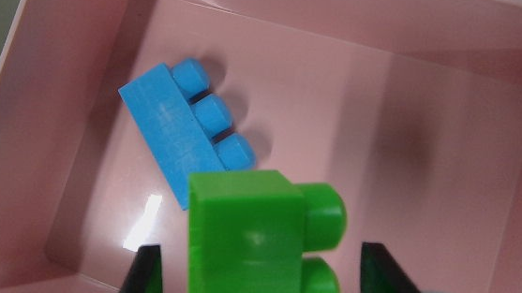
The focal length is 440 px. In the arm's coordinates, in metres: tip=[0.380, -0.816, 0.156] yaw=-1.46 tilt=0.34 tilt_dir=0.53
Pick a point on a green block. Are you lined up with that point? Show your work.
Green block: pixel (254, 222)
Where the gripper would land: (259, 262)
Gap right in the picture ≈ 0.000 m
Gap up in the picture ≈ 0.015 m
Picture right, in the arm's axes = (cos(yaw), sin(yaw)) = (cos(-1.46), sin(-1.46)) = (0.111, -0.994)
Picture up, in the arm's axes = (-sin(yaw), cos(yaw)) = (0.994, 0.111)
Move = gap right × picture right + gap up × picture up = 0.000 × (0.111, -0.994) + 0.015 × (0.994, 0.111) = (0.015, 0.002) m
Goal = tip + move = (0.380, -0.816) + (0.015, 0.002) = (0.395, -0.814) m
Length of the move = √(0.015² + 0.002²) = 0.015 m
Lined up (within 0.02 m)? 0.015 < 0.02, so yes
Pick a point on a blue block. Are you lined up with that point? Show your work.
Blue block: pixel (179, 126)
Where the gripper would land: (259, 262)
Gap right in the picture ≈ -0.060 m
Gap up in the picture ≈ 0.070 m
Picture right, in the arm's axes = (cos(yaw), sin(yaw)) = (cos(-1.46), sin(-1.46)) = (0.111, -0.994)
Picture up, in the arm's axes = (-sin(yaw), cos(yaw)) = (0.994, 0.111)
Move = gap right × picture right + gap up × picture up = -0.060 × (0.111, -0.994) + 0.070 × (0.994, 0.111) = (0.063, 0.067) m
Goal = tip + move = (0.380, -0.816) + (0.063, 0.067) = (0.443, -0.749) m
Length of the move = √(0.063² + 0.067²) = 0.092 m
Lined up (within 0.02 m)? 0.092 ≥ 0.02, so no
